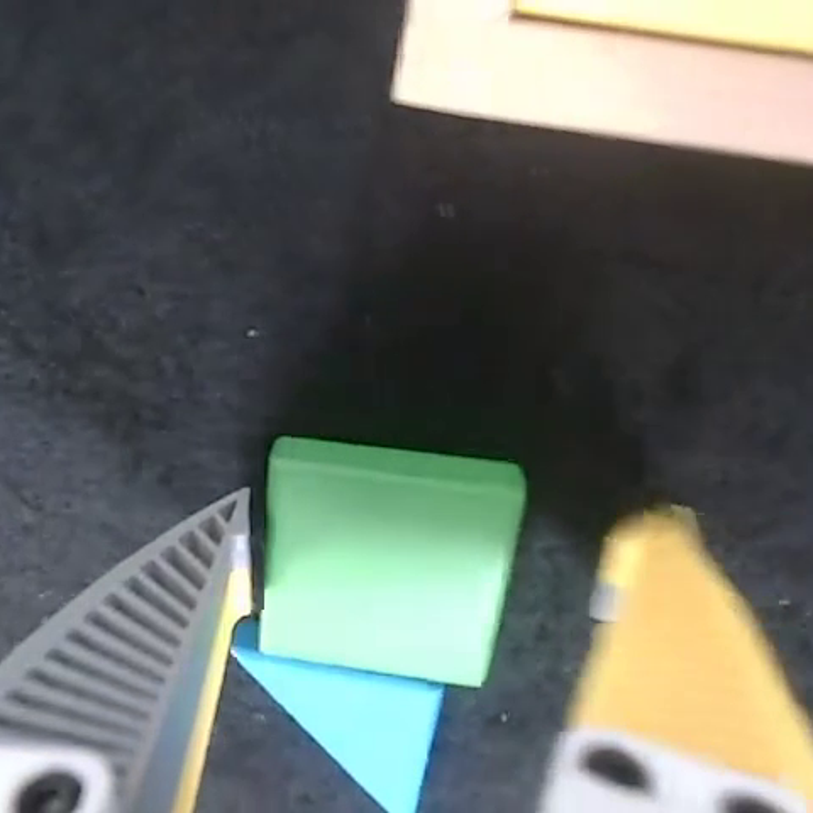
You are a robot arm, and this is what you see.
A caption banner slides in from one edge of the photo. From which edge, bottom or top, must it come to cover the blue triangle before the green square? bottom
Scanning the photo from top to bottom, which of the green square or the blue triangle would you reach first? the green square
